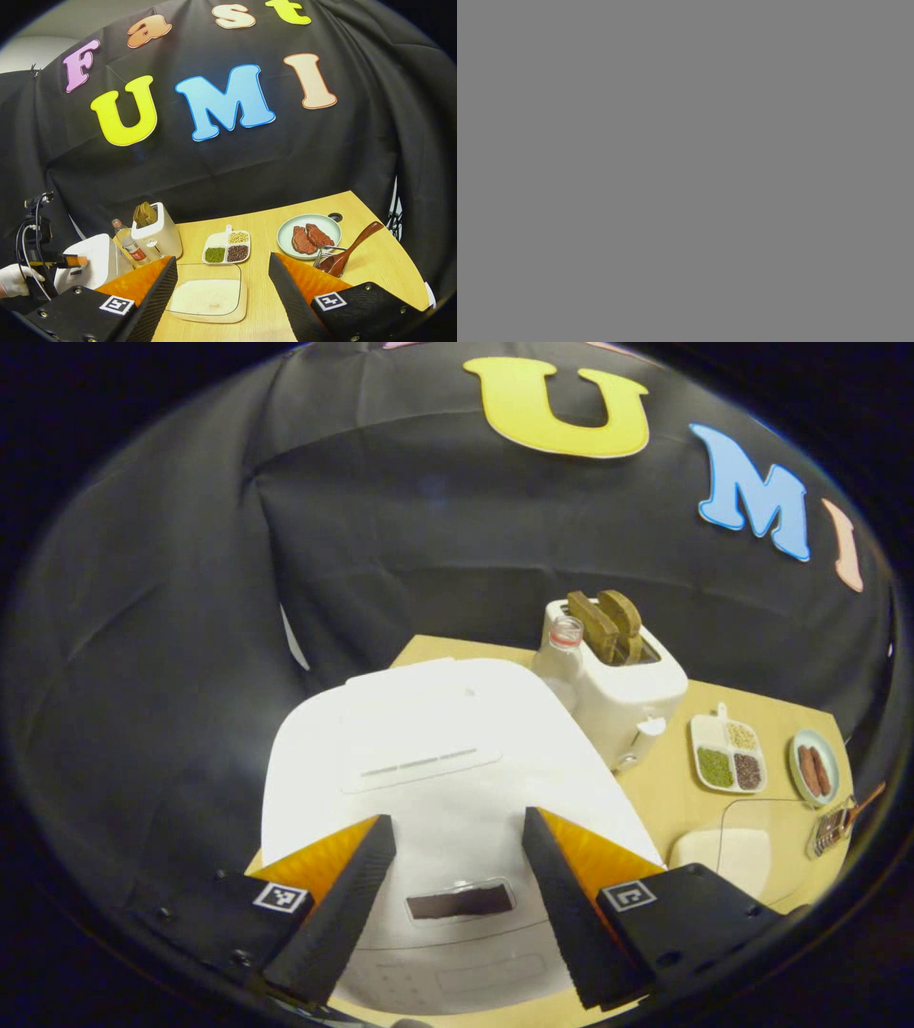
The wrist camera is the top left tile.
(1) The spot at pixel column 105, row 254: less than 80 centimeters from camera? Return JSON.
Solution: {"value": true}
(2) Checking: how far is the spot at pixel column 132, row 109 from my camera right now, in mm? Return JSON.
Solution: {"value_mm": 666}
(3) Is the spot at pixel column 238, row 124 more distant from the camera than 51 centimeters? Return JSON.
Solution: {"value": true}
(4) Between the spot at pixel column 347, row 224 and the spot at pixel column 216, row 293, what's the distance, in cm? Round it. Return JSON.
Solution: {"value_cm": 48}
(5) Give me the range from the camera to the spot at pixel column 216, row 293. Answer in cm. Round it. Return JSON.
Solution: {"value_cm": 37}
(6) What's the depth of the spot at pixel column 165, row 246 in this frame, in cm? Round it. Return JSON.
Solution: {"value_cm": 50}
